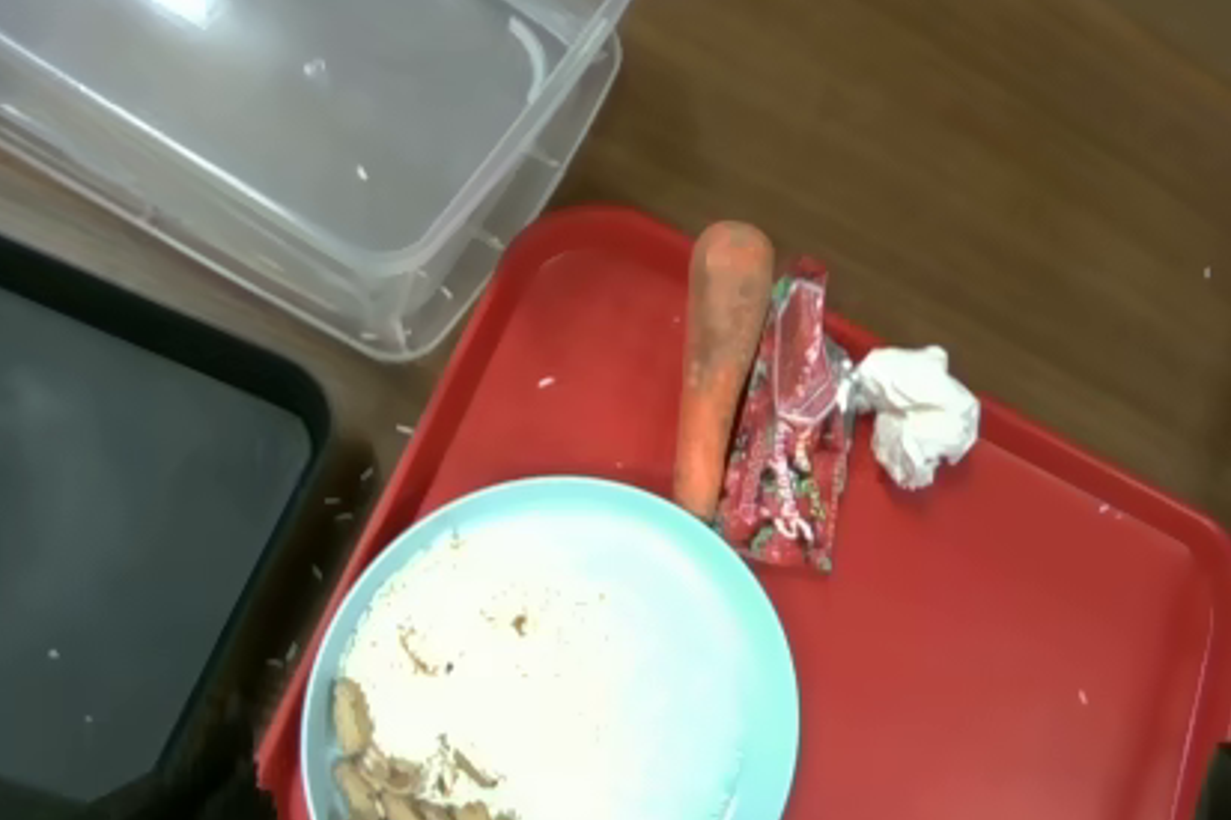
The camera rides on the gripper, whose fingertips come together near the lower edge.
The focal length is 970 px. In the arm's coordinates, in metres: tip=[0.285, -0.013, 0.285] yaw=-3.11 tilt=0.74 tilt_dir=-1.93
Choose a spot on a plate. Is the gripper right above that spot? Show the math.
Plate: pixel (558, 657)
Where the gripper would land: (474, 700)
Offset right in the picture ≈ 0.031 m
Offset up in the picture ≈ 0.016 m
Picture right, in the arm's axes = (cos(yaw), sin(yaw)) = (cos(-3.11), sin(-3.11)) = (-1.000, -0.032)
Picture up, in the arm's axes = (-sin(yaw), cos(yaw)) = (0.032, -1.000)
Move = offset right · picture right + offset up · picture up = 0.031 · (-1.000, -0.032) + 0.016 · (0.032, -1.000) = (-0.030, -0.017) m
Target = tip + move = (0.285, -0.013) + (-0.030, -0.017) = (0.255, -0.030) m
Distance to move = √((-0.030)² + (-0.017)²) = 0.034 m
Lined up (within 0.02 m)? 0.034 ≥ 0.02, so no
